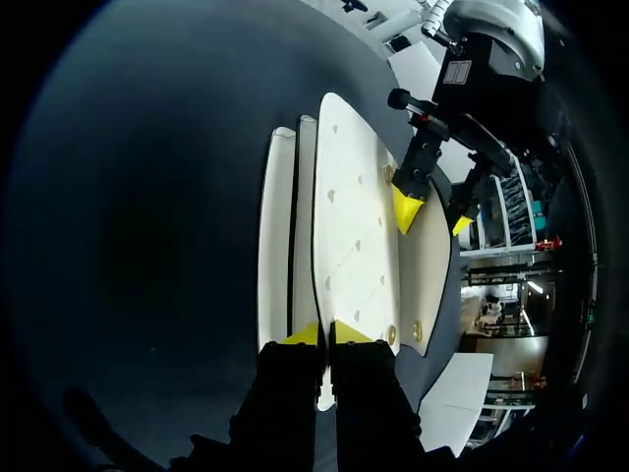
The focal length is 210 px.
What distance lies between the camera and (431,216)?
16.2cm

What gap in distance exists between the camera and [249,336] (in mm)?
126

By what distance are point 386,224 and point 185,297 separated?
0.527ft

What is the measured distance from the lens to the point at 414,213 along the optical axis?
0.17 metres

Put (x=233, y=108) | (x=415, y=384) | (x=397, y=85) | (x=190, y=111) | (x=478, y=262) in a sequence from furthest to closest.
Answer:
(x=478, y=262)
(x=397, y=85)
(x=415, y=384)
(x=233, y=108)
(x=190, y=111)

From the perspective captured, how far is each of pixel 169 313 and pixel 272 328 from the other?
0.07 m

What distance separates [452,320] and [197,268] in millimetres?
619

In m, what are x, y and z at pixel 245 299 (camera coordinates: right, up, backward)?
(-0.054, -0.037, -0.129)

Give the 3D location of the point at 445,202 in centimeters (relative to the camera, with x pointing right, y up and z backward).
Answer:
(34.0, 12.0, -51.2)

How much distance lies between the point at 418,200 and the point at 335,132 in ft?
0.29

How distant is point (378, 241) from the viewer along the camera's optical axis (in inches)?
6.26

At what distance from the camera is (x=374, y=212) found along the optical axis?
0.16 metres

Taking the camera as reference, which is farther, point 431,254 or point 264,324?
point 431,254

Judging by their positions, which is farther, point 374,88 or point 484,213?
point 484,213

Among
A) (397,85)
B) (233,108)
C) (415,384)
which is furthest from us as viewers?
(397,85)

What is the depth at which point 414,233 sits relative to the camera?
0.586 ft

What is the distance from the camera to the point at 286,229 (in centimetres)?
14.7

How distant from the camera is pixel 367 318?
0.14 metres

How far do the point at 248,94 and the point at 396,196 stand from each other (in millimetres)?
161

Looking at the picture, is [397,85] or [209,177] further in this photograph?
[397,85]

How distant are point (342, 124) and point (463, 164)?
0.54 metres

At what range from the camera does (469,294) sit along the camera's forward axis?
3.07m

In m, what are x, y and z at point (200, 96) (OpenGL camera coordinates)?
(-0.097, 0.115, -0.110)
